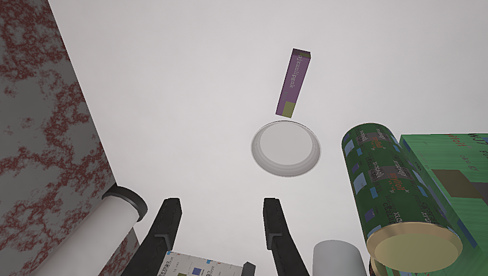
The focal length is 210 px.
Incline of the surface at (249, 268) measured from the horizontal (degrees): 90
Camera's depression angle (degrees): 54
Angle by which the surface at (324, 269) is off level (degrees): 88
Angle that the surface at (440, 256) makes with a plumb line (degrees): 90
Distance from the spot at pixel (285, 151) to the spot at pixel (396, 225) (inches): 6.1
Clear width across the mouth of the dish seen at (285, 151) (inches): 3.2
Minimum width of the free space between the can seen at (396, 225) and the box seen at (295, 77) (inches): 2.7
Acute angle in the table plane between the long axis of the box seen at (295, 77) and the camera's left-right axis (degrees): 81
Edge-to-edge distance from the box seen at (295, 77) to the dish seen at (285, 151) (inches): 0.3
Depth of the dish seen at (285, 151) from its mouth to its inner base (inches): 0.6
